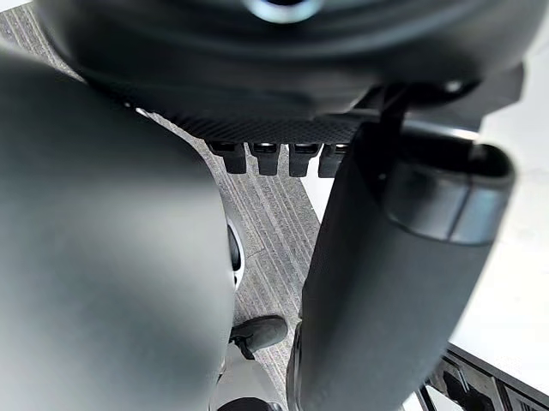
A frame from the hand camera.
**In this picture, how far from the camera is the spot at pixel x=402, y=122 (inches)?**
1.7 in.

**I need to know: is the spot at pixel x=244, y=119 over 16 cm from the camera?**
Nope.

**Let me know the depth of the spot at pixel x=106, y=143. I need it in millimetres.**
53 mm.

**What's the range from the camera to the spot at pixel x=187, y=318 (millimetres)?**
63 mm.

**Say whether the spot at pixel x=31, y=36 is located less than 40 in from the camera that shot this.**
Yep.

